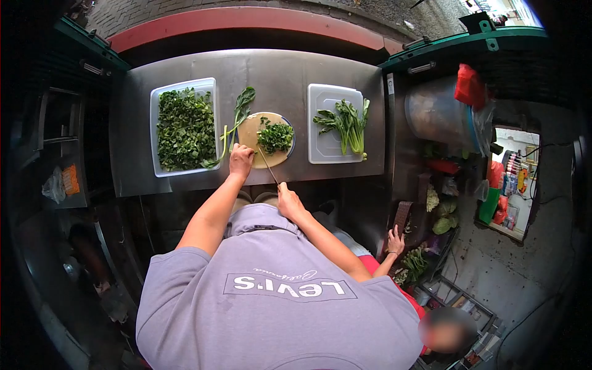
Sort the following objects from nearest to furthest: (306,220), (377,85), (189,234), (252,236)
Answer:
(189,234)
(252,236)
(306,220)
(377,85)

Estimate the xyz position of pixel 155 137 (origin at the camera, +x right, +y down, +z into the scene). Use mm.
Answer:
(-564, -188, 581)

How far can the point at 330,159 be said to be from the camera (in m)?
0.84

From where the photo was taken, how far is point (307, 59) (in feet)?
2.29

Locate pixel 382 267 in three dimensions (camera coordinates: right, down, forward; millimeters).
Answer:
(409, 402, 783)

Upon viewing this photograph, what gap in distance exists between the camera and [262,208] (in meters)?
0.62

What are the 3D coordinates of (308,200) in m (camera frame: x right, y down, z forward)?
(0.090, 0.139, 1.642)

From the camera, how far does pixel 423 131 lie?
81.7 centimetres

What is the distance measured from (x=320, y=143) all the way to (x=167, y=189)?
4.331ft

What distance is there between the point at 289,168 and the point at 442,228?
115.3cm

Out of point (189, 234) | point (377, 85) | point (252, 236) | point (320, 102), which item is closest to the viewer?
point (189, 234)

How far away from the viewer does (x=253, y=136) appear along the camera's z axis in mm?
723

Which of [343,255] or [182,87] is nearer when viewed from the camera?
[343,255]

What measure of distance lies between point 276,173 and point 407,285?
137.8cm

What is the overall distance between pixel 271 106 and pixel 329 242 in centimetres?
56.6

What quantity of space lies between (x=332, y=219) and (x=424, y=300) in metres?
1.16

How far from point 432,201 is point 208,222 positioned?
3.886ft

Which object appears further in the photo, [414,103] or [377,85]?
[377,85]

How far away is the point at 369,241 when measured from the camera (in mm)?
1139

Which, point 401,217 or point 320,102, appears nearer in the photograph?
point 320,102

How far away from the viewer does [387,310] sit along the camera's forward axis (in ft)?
0.77

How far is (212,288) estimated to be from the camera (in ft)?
0.70

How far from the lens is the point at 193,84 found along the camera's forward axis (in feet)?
1.98
